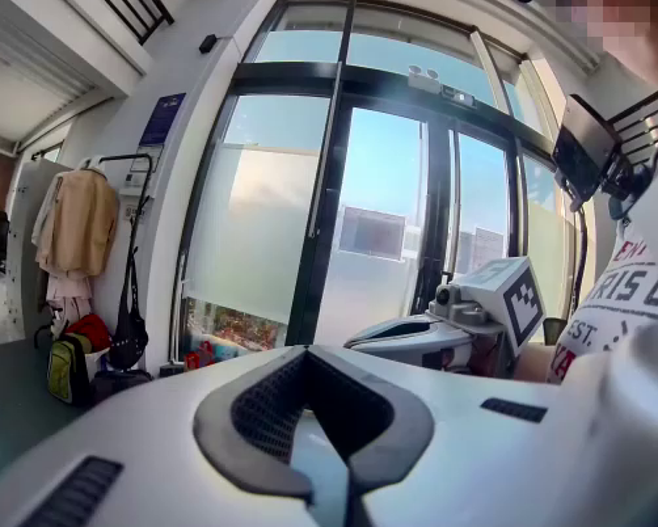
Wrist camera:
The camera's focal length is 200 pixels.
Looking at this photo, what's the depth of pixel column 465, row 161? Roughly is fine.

1.5 m.

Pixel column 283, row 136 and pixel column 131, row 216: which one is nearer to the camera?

Pixel column 131, row 216 is in front.

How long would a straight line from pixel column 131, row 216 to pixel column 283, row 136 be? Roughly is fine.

~1.4 m

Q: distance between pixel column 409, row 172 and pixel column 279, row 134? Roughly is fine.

That's roughly 1.2 m.

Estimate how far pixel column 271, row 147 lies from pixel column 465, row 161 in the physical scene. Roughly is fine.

Just about 1.8 m.

